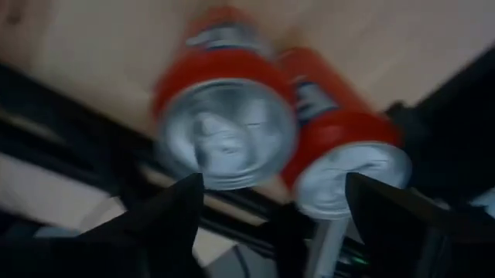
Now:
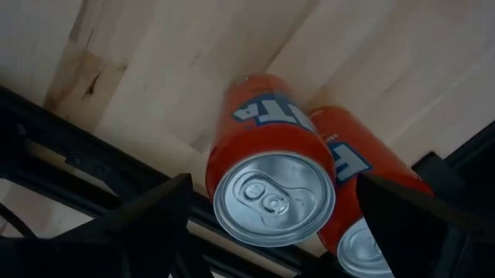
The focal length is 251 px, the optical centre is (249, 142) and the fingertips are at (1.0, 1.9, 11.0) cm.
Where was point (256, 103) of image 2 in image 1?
[212, 30]
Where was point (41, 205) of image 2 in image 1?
out of view
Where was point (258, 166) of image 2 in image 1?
[210, 99]
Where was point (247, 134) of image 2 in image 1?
[197, 58]
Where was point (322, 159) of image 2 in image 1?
[283, 92]
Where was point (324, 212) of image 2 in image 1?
[284, 152]
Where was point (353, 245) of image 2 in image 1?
[312, 186]
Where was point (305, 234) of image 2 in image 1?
[262, 176]
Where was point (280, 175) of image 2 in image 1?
[236, 110]
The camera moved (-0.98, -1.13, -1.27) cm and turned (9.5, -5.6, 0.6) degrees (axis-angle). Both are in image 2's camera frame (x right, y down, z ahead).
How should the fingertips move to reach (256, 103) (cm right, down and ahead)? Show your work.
Match in image 1: (212, 30)
Lens distortion: small
Without the rotation = (212, 30) rotated by (-9.5, 5.6, -0.6) degrees = (237, 78)
Disparity in y = 78 - 103 = -25 px
Pixels from centre = 78 - 142 = -64 px
Depth = (focal length * move down - pixels from centre * move ahead) / disparity = (251 * (-1.13) - (-64) * (-1.27)) / (-25) = (-283.63 - 81.28) / (-25) = -364.91 / (-25) = 14.6 cm
Right of the camera = (x - centre x) * depth / focal length = (256 - 249) * 14.6 / 251 = 0.4 cm
Down from the camera = (y - centre y) * depth / focal length = (103 - 142) * 14.6 / 251 = -2.3 cm
From the fingertips = (right, down, depth) - fingertips = (0.4, -2.3, 14.6) - (1.0, 1.9, 11.0) = (-0.6, -4.2, 3.6) cm
Between the fingers? no
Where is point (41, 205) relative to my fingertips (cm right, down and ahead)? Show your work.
Match in image 1: out of view, so can't triangulate
Estimated depth ~ 25.4 cm
Right of the camera ~ -21.3 cm
Down from the camera ~ 6.5 cm
From the fingertips = (right, down, depth) - fingertips = (-21.3, 6.5, 25.4) - (1.0, 1.9, 11.0) = (-22.3, 4.6, 14.4) cm
Between the fingers? no
